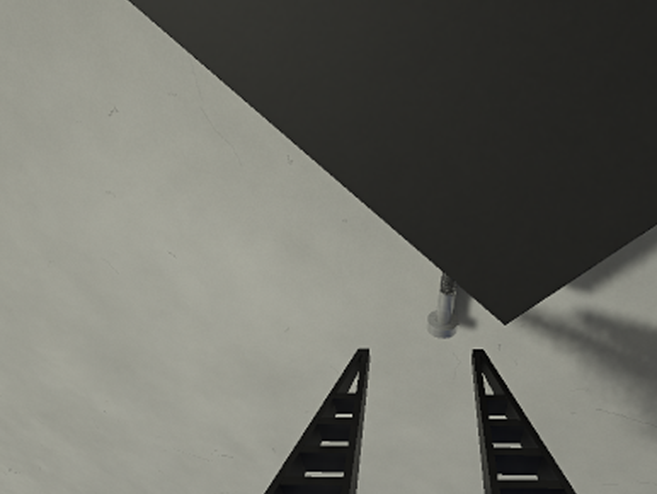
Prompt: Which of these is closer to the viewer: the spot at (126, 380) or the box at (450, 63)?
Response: box at (450, 63)

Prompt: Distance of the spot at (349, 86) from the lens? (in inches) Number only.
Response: 4

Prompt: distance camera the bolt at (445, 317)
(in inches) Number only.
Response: 6

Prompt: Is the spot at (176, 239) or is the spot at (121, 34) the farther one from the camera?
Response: spot at (176, 239)

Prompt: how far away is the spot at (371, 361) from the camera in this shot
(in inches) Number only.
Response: 8

